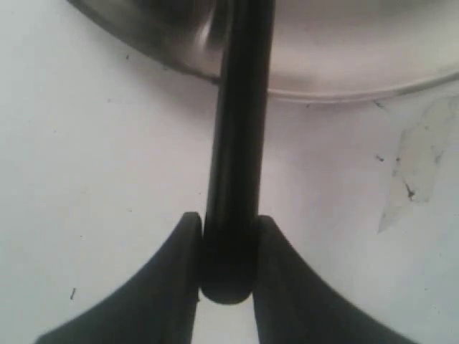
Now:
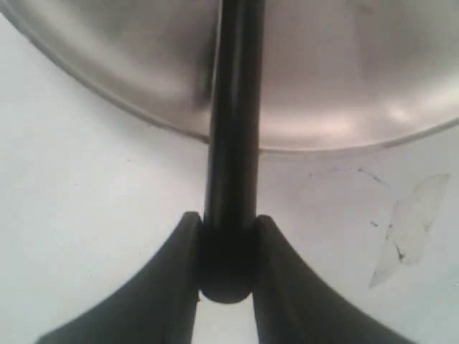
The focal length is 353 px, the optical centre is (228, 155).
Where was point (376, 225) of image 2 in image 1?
[382, 159]
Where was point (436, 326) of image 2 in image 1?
[453, 271]
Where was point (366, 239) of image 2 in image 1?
[372, 177]
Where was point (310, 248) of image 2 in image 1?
[311, 190]
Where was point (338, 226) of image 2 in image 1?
[340, 163]
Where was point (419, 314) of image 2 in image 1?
[433, 259]
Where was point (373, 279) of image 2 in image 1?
[381, 221]
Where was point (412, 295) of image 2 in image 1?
[425, 237]
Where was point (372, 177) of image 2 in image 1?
[375, 104]
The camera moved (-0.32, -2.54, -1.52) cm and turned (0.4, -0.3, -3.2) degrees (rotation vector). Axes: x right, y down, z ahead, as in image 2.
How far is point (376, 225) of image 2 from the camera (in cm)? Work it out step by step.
Same point in image 1: (382, 159)
Lens distortion: small
Corrected for the turn = (382, 159) rotated by (-0.4, 0.3, 3.2) degrees = (384, 170)
Disparity in y = 170 - 225 = -55 px
Pixels from centre = 170 - 155 = 15 px
Depth = (focal length * move down - pixels from centre * move ahead) / disparity = (353 * (-2.54) - 15 * (-1.52)) / (-55) = (-896.62 - (-22.8)) / (-55) = -873.82 / (-55) = 15.9 cm
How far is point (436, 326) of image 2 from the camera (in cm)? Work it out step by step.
Same point in image 1: (453, 271)
Lens distortion: small
Corrected for the turn = (453, 271) rotated by (-0.4, 0.3, 3.2) degrees = (449, 287)
Disparity in y = 287 - 326 = -39 px
Pixels from centre = 287 - 155 = 132 px
Depth = (focal length * move down - pixels from centre * move ahead) / disparity = (353 * (-2.54) - 132 * (-1.52)) / (-39) = (-896.62 - (-200.64)) / (-39) = -695.98 / (-39) = 17.8 cm
